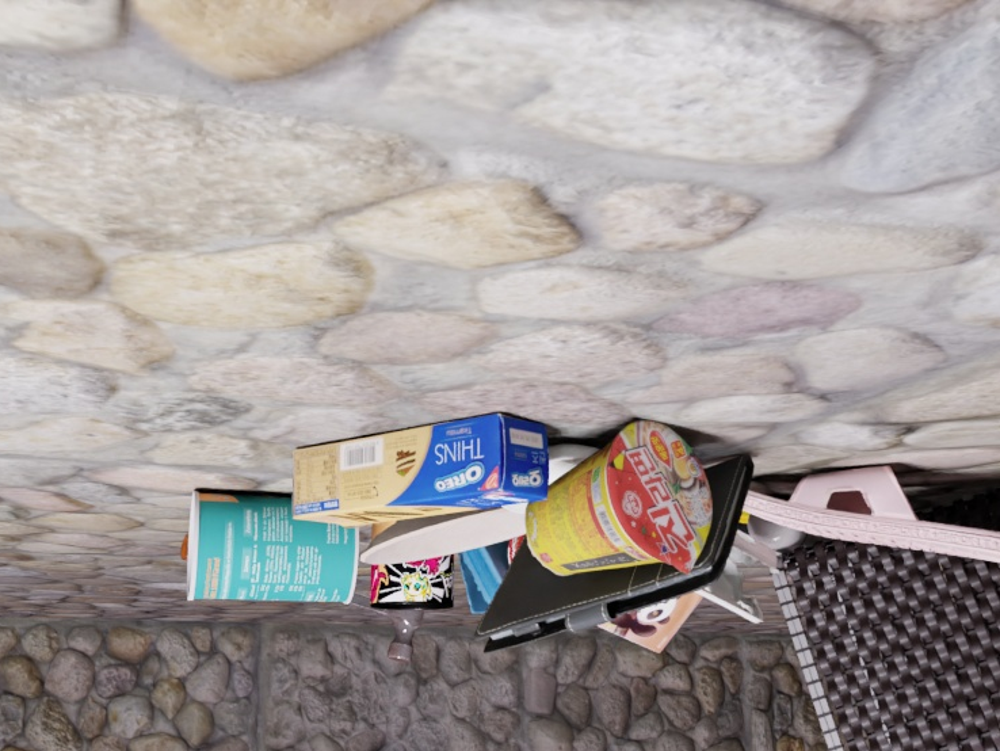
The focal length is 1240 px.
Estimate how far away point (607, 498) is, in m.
0.834
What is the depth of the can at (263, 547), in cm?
114.9
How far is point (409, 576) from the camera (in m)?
1.211
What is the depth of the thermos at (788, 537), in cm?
125.5
